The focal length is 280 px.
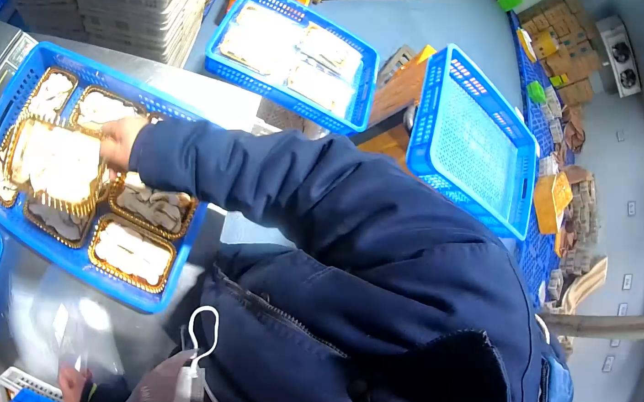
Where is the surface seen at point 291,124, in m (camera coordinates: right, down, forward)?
(-0.117, -0.305, 1.097)

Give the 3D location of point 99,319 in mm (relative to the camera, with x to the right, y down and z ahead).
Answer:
(-464, 275, 426)

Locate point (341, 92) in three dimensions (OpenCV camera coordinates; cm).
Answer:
(8.0, -39.1, 96.4)

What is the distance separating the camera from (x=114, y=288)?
0.425 meters

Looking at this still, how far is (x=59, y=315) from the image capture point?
1.048 feet

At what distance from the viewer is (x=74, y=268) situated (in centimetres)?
39.6

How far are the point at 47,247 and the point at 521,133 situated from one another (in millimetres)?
1465

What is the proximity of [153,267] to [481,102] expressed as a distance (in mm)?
1087

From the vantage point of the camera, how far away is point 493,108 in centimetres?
84.1

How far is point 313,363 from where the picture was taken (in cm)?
16.0

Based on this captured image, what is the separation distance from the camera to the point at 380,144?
105.3cm

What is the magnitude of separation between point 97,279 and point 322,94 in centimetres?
86.6

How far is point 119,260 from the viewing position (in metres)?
0.475

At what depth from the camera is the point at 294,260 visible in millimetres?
248

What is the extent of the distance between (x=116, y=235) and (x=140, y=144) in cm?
31.7

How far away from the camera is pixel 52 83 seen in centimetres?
39.0
